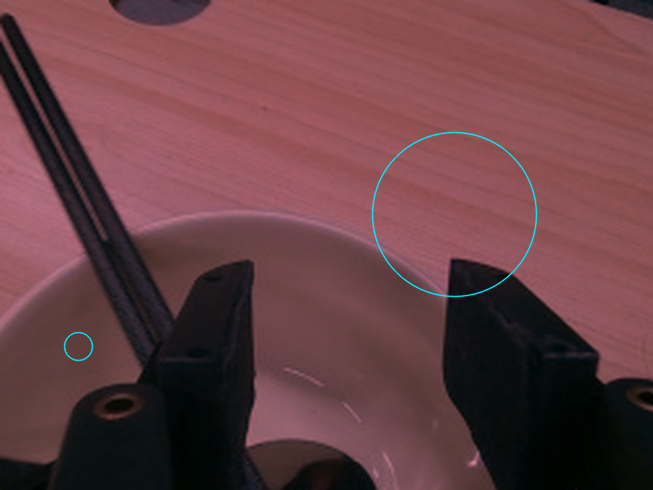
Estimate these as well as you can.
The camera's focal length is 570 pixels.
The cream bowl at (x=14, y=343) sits 115 mm from the camera.
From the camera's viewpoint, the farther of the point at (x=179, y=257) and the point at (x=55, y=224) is the point at (x=55, y=224).
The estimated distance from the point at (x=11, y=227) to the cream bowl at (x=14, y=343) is 102 mm.
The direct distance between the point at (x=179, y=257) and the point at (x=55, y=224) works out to 96 mm.
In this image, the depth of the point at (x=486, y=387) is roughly 84 mm.
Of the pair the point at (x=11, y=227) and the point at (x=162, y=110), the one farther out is the point at (x=162, y=110).
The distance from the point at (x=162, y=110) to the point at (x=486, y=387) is 191 mm.
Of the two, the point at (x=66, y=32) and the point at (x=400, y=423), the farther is the point at (x=66, y=32).
